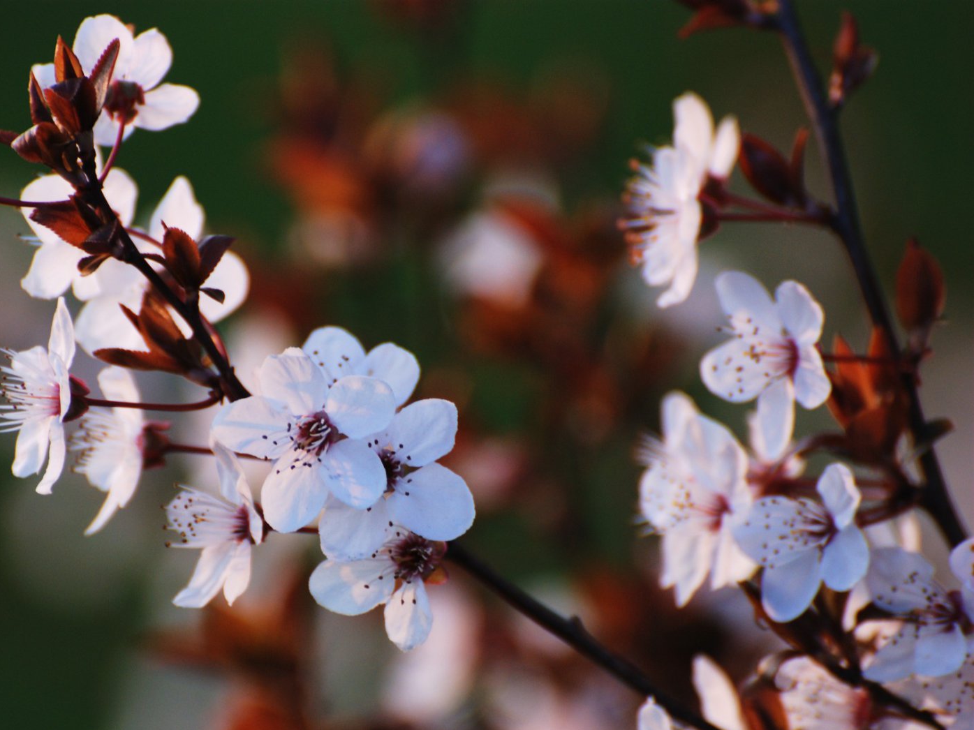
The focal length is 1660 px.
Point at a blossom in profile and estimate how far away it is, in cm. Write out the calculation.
Position in the image: (697, 500)
Edges: (684, 395), (689, 601)
Size in the image = √((689 − 684)² + (601 − 395)²) = 206 px
Actual size ≈ 2.7 cm
Distance from the camera = focal length × actual size ÷ size in the image = 1660 × 2.7 ÷ 206 = 21.8 cm
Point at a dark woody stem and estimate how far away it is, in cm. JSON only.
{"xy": [602, 656], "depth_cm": 20.0}
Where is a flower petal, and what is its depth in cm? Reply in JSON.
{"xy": [352, 584], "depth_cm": 19.5}
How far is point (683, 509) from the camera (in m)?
0.220
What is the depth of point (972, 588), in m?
0.194
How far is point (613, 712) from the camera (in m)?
0.297
